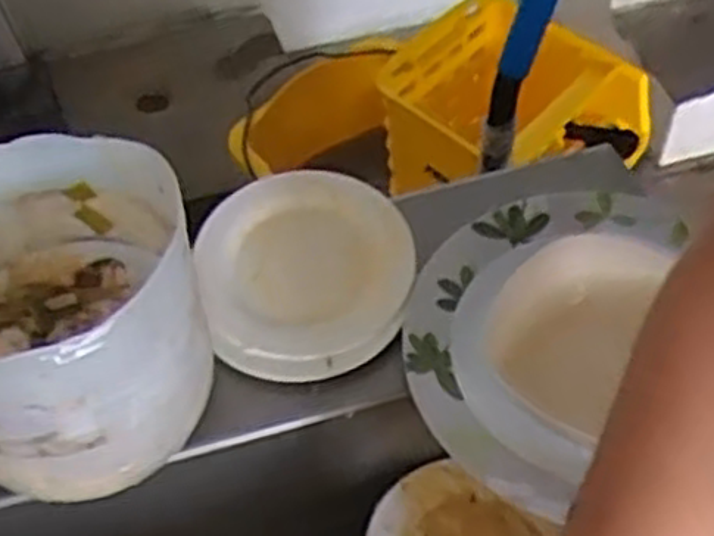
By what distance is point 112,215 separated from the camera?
58.9 centimetres

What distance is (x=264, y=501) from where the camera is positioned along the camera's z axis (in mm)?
648

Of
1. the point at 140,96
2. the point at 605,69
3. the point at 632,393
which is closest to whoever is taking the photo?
the point at 632,393

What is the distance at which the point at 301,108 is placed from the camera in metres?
1.501

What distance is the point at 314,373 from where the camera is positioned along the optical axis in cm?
60.6

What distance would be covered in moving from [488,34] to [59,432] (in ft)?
3.022

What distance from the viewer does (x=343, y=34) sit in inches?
89.92

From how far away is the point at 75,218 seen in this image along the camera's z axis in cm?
58.5

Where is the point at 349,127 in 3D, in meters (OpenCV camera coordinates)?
(-0.012, -0.229, 1.585)

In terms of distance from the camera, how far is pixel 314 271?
2.129 feet

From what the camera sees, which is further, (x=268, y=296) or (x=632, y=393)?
(x=268, y=296)

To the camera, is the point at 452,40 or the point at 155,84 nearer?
the point at 452,40

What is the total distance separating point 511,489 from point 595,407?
0.272ft

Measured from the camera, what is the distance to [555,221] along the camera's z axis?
669mm

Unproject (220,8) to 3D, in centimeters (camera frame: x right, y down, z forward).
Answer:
(-28.5, -54.1, 201.1)

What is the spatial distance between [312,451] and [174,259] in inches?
7.60

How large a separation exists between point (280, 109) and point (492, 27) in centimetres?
36.3

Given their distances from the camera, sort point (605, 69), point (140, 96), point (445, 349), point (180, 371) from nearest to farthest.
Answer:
point (180, 371) < point (445, 349) < point (605, 69) < point (140, 96)

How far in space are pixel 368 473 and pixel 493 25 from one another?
0.767 metres

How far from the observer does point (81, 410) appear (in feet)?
1.567

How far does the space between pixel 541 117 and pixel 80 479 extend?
0.794 metres

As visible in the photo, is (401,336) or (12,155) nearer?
(12,155)

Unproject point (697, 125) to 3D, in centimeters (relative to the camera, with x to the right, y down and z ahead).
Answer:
(62.6, -26.2, 182.1)
